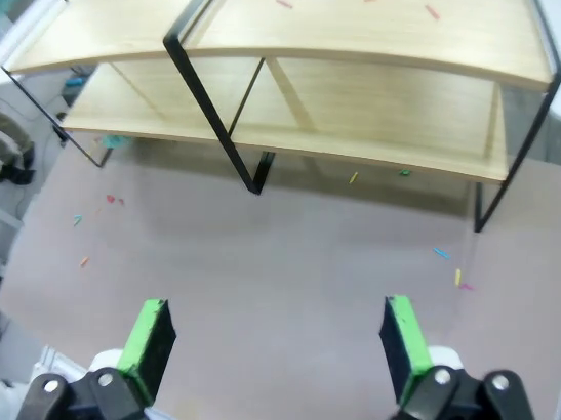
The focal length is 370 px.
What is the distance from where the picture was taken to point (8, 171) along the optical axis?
6.884 feet

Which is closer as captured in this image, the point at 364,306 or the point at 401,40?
the point at 401,40

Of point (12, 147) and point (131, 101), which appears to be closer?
point (131, 101)

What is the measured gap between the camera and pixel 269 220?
0.650 metres

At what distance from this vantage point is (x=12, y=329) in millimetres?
1687

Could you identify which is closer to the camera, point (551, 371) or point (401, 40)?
point (401, 40)

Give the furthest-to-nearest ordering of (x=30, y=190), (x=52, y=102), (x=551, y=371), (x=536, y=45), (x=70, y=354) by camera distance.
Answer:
(x=52, y=102), (x=30, y=190), (x=70, y=354), (x=551, y=371), (x=536, y=45)

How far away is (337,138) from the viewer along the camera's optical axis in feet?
1.641

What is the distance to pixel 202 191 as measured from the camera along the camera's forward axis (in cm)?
70.9

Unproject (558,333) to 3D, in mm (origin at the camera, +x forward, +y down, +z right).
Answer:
(450, 198, 444)

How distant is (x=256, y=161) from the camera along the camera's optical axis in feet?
2.341

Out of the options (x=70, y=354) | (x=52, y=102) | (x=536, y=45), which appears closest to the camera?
(x=536, y=45)

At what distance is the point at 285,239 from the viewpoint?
0.628 m

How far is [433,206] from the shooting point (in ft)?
1.950

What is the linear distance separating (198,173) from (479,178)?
51.7cm

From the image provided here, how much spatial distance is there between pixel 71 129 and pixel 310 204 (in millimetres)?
502

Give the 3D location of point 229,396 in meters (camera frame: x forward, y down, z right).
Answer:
(0.532, 0.296, -0.080)

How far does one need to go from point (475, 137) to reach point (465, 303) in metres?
0.252

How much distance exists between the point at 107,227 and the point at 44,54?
0.379 meters

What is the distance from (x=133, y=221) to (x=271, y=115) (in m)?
0.372

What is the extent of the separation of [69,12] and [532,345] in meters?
0.977

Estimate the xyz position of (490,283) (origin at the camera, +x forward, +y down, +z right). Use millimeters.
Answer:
(517, 117, 334)

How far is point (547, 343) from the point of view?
1.474 ft
